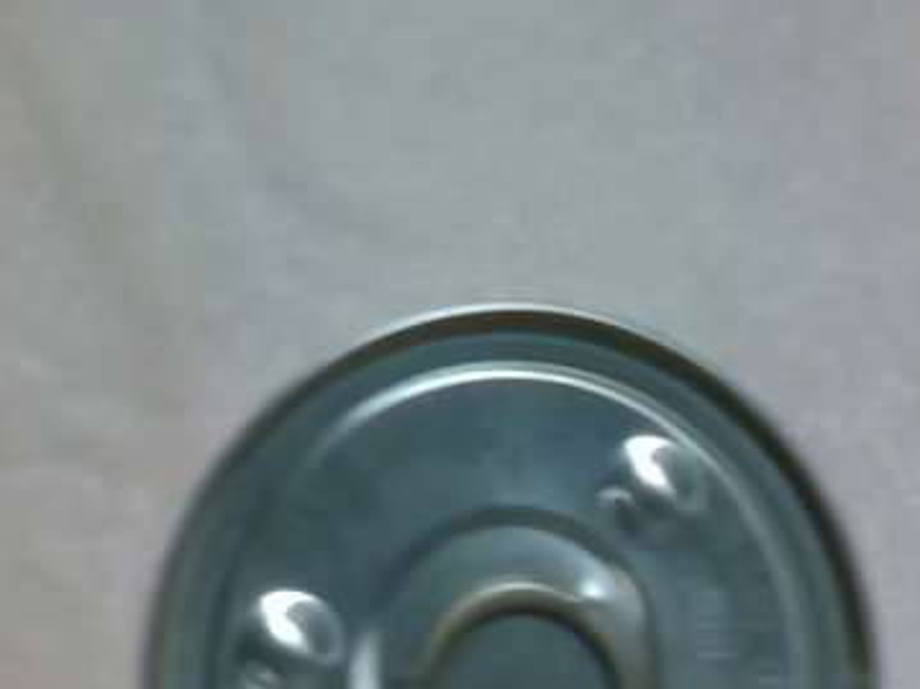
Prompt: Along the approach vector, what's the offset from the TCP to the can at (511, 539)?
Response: 2 cm.

